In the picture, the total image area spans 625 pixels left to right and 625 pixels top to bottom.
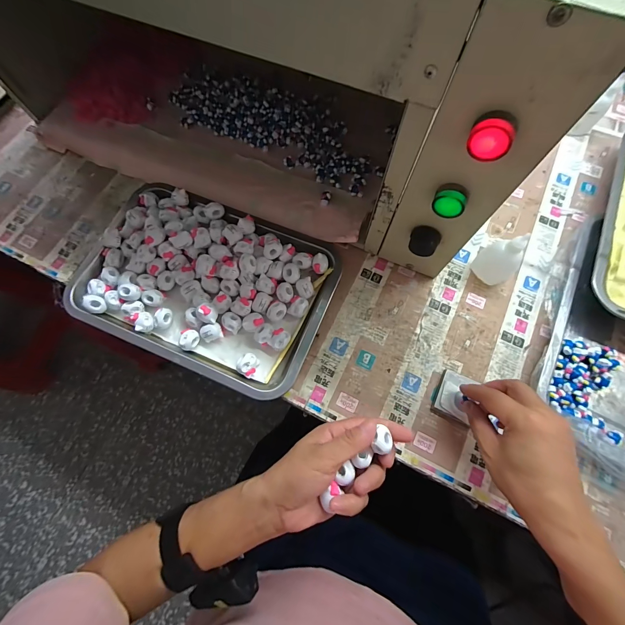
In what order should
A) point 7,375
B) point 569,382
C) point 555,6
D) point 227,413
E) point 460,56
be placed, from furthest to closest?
point 7,375 > point 227,413 > point 569,382 > point 460,56 > point 555,6

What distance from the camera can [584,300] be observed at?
39.5 centimetres

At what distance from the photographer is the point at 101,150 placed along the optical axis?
47.5 cm

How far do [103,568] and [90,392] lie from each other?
973 mm

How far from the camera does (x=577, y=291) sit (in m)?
0.393

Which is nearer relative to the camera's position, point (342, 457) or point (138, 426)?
point (342, 457)

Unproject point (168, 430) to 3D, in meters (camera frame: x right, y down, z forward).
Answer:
(-0.472, 0.386, 1.015)

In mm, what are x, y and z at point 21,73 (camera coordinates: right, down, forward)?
(-413, -339, 439)

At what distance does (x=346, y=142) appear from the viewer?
469 millimetres

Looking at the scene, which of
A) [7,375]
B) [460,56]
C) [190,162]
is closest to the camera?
[460,56]

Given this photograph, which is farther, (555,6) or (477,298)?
(477,298)

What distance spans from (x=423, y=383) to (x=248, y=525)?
0.234 meters

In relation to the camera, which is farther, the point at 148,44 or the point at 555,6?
the point at 148,44

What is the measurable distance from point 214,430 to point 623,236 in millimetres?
1061

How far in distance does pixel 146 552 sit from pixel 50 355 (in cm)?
115.4

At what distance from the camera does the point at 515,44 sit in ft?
0.556

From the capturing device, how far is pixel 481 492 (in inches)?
13.03

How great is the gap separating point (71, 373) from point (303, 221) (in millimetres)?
1130

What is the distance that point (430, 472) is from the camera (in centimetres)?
33.7

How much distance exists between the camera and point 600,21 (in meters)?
0.151

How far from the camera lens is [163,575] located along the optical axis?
0.937 feet

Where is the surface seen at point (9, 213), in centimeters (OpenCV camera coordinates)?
(-45.3, -14.8, 46.4)

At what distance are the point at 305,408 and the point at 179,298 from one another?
21.3cm
